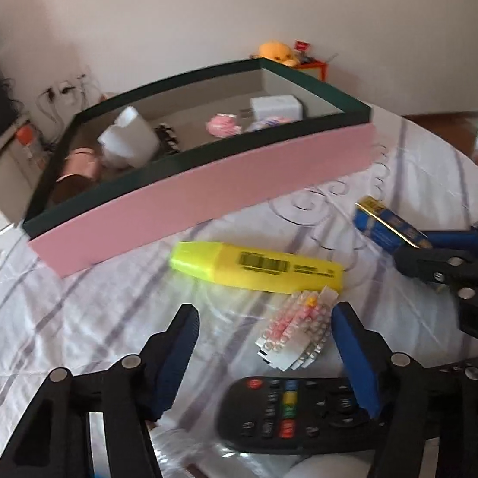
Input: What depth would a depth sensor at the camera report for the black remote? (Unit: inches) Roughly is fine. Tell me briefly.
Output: Maybe 4 in.
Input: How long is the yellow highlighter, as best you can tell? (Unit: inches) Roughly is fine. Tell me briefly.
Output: 4 in or so.
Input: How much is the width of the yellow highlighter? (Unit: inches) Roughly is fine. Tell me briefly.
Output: 1 in
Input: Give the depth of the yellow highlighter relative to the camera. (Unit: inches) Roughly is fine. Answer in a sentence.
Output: The depth is 6 in.
